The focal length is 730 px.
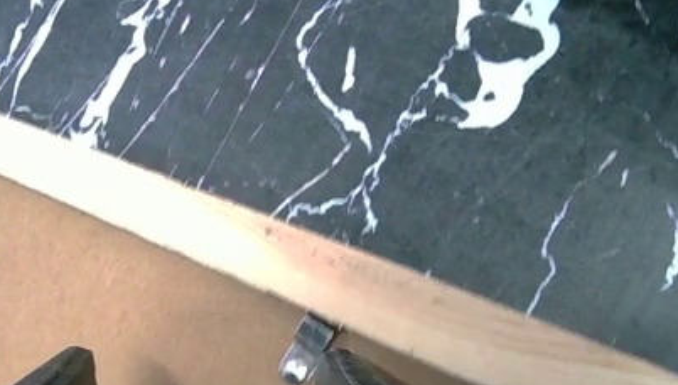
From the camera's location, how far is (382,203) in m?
0.171

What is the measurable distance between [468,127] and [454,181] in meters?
0.013

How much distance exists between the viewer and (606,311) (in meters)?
0.150

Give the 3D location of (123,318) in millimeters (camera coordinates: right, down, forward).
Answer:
(-53, 31, 172)

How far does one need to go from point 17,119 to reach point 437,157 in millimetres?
128

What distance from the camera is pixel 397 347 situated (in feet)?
0.468

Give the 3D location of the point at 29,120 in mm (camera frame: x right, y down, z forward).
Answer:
(-93, -22, 214)

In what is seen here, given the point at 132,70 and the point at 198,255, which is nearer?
the point at 198,255

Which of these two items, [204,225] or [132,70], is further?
[132,70]

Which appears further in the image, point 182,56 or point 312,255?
point 182,56

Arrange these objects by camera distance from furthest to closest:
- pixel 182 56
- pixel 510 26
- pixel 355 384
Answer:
pixel 182 56 > pixel 510 26 > pixel 355 384

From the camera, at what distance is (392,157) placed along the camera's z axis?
174 mm

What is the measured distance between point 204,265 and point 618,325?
0.286ft

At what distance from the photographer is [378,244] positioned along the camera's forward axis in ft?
0.555

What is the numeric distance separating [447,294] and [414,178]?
0.114ft

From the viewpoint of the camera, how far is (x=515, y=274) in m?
0.157

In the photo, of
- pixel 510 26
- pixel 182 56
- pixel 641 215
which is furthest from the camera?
pixel 182 56

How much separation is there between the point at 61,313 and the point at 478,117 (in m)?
0.111

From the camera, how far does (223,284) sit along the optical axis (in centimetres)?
16.6

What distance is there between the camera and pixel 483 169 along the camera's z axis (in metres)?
0.166

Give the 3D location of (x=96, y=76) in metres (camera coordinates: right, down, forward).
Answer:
(-0.070, -0.034, 0.210)

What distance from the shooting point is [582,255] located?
0.507 feet

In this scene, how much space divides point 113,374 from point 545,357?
0.100m
